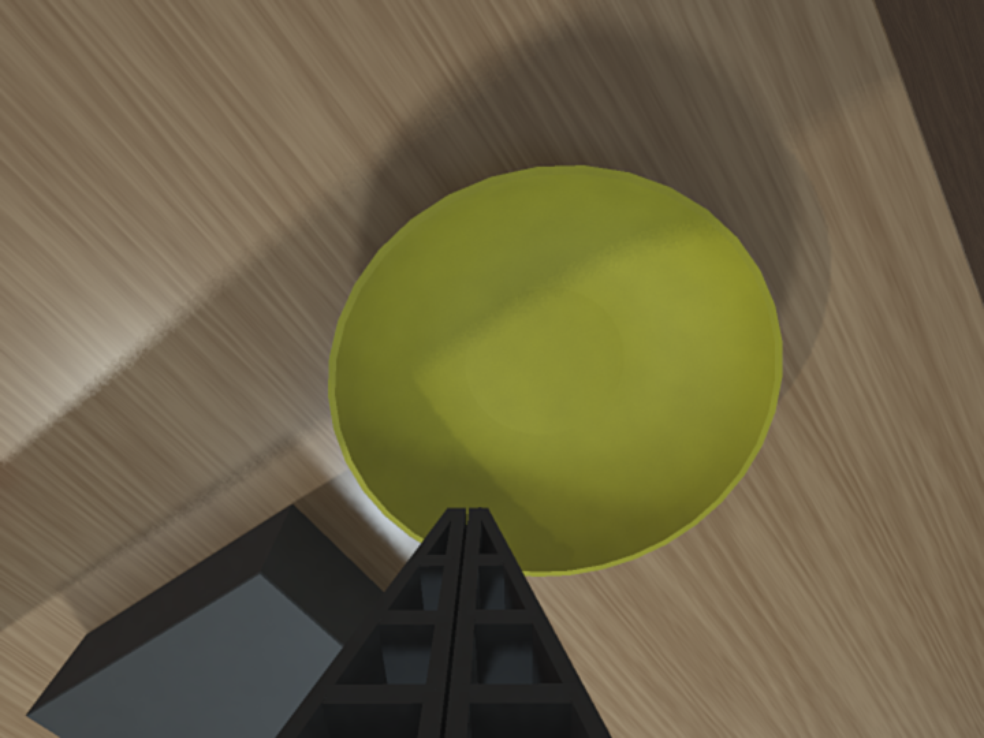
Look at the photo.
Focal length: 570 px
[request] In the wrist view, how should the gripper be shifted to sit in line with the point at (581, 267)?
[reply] 4.5 centimeters right and 1.9 centimeters up.
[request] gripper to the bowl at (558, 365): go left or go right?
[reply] Right, I think.
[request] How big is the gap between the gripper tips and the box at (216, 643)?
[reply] 22.8 centimeters.
